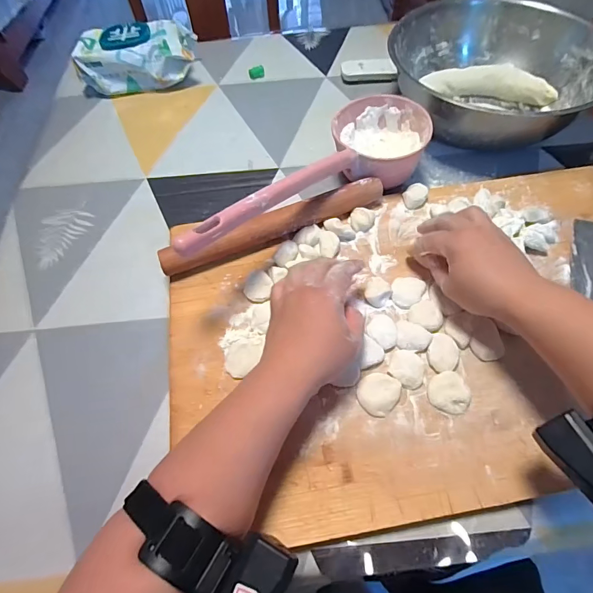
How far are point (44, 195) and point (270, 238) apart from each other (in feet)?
1.081

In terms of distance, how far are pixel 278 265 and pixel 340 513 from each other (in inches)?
9.78

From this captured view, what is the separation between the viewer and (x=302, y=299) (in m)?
0.333

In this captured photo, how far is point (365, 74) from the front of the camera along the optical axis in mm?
652

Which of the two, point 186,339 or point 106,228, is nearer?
point 186,339

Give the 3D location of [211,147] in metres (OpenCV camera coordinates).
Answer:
(-0.128, -0.226, 0.590)

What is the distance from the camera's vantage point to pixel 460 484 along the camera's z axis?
32.8 centimetres

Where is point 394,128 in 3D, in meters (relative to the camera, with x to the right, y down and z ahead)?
(0.136, -0.232, 0.531)

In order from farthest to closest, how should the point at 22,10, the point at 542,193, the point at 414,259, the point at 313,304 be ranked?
the point at 22,10 → the point at 542,193 → the point at 414,259 → the point at 313,304

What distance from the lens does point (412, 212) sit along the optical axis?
478mm

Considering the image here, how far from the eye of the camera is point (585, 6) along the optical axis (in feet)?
5.573

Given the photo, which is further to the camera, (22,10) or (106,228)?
(22,10)

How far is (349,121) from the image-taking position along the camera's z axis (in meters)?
0.520

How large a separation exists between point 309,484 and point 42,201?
1.625 ft

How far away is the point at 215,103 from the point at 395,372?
0.531m

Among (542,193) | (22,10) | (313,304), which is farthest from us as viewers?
(22,10)

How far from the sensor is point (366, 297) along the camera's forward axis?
408mm

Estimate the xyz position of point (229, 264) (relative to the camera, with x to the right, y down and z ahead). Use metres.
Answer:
(-0.077, -0.037, 0.447)

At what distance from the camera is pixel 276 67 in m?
0.699

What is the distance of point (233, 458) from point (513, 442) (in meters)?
0.247

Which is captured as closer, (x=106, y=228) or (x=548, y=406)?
(x=548, y=406)

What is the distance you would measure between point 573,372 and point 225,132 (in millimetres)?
549

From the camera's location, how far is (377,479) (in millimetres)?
333
